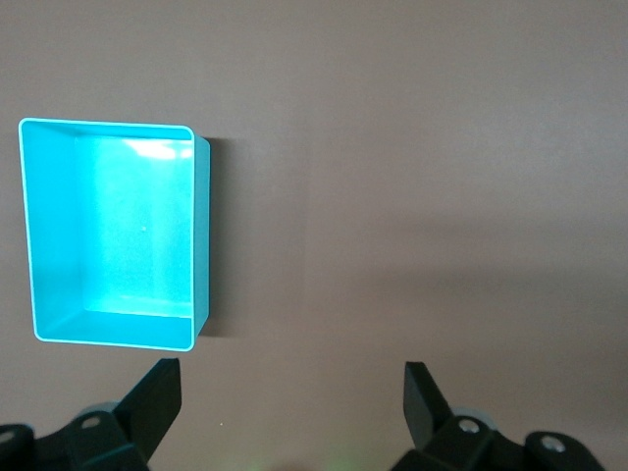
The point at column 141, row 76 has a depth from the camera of 58.8 cm.
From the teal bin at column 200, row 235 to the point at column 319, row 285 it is 20.7 cm.
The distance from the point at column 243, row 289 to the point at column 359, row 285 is 19.5 cm.
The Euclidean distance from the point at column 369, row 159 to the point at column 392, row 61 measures 15.0 cm.
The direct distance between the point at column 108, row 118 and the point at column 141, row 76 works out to 8.6 cm.
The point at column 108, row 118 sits 60.1 cm from the camera.
